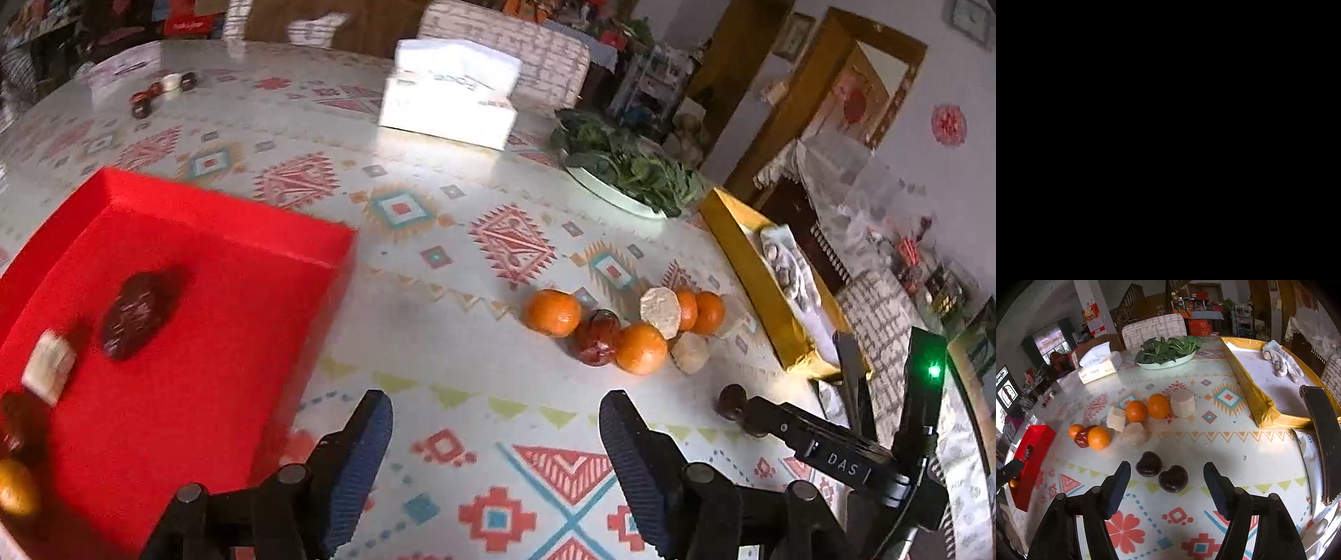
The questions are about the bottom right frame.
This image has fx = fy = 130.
**Question:** How far back from the lens is the yellow-rimmed box near (1244, 377) in inches? Roughly is fine. Use a full sentence.
**Answer:** The distance from the camera to the yellow-rimmed box near (1244, 377) comes out to 7 inches.

**Question:** How much farther off is the spot at pixel (1163, 442) than the spot at pixel (1164, 517) in inches? Roughly is fine. Answer in a sentence.
**Answer:** The depth of the spot at pixel (1163, 442) exceeds that of the spot at pixel (1164, 517) by 2 inches.

**Question:** I'd like the distance from the camera to the spot at pixel (1164, 444). Use inches. Roughly is fine. Answer in a sentence.
**Answer:** From the lens, the spot at pixel (1164, 444) is about 7 inches away.

**Question:** When you look at this picture and think about how far things are from the camera, which would you say is nearer, the spot at pixel (1260, 490) or the spot at pixel (1168, 373)? Answer in a sentence.
**Answer:** Between the spot at pixel (1260, 490) and the spot at pixel (1168, 373), the lens is nearest to the spot at pixel (1260, 490).

**Question:** The spot at pixel (1223, 512) vs the spot at pixel (1243, 436), which is nearer the lens? Answer in a sentence.
**Answer:** Out of the spot at pixel (1223, 512) and the spot at pixel (1243, 436), closest to the camera is the spot at pixel (1223, 512).

**Question:** How far apart are the yellow-rimmed box near (1244, 377) and the spot at pixel (1168, 373) in real space, point to point in inches? Roughly is fine. Answer in a sentence.
**Answer:** In the real scene, the yellow-rimmed box near (1244, 377) and the spot at pixel (1168, 373) are separated by 7 inches, point to point.

